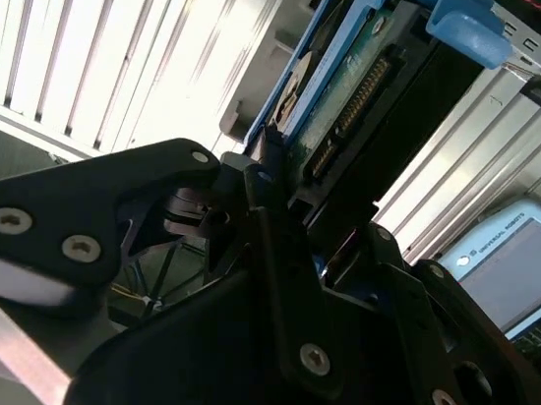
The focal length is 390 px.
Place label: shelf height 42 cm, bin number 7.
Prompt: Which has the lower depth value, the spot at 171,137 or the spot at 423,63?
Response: spot at 423,63

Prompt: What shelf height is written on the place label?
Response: The label gives a shelf height of 42 cm.

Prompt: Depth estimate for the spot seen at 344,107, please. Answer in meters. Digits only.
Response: 0.117

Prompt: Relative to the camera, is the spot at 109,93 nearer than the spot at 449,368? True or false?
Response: False

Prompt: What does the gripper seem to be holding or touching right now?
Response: Its fingertips are at a blue-edged piece of electronics with a green board and a dark connector, though it's hard to tell whether they have a firm grip on it.

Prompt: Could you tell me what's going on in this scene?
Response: A black robotic gripper reaches toward a blue-edged electronic part with a green board and a dark connector. Behind it are bright, ribbed metal surfaces, and a light blue instrument with a grey screen sits off to the right. Some thin wires can be seen in the shadows to the left.

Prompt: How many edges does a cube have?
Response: Twelve edges

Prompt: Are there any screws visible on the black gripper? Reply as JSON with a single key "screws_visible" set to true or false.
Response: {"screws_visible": true}

